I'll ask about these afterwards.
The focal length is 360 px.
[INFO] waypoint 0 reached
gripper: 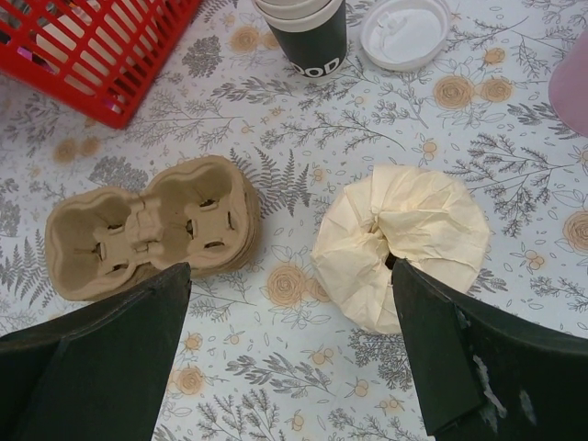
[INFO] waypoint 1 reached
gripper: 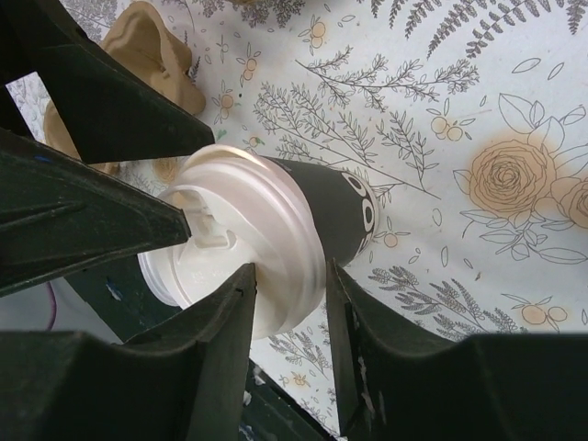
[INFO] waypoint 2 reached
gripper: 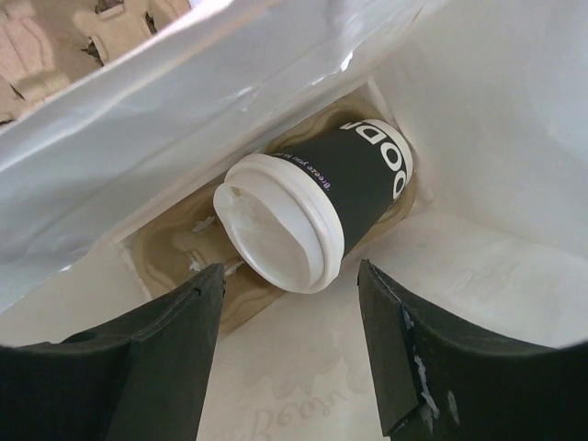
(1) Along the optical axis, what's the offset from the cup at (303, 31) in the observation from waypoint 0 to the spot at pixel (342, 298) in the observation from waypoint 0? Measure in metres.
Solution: Roughly -0.087 m.
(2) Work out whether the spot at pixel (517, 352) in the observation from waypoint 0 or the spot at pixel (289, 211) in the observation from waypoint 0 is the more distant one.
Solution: Probably the spot at pixel (289, 211) in the observation from waypoint 0.
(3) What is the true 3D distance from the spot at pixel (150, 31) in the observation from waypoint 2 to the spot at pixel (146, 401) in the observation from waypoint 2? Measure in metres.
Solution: approx 0.266 m
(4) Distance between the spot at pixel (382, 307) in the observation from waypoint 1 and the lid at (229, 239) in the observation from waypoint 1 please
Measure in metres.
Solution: Straight line: 0.070 m.
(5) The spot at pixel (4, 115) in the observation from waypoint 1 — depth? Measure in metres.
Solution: Depth: 0.172 m.
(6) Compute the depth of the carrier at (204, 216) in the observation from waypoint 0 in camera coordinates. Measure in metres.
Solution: About 0.372 m.
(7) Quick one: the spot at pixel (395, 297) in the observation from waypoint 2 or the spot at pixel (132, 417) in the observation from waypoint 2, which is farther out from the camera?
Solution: Farther: the spot at pixel (395, 297) in the observation from waypoint 2
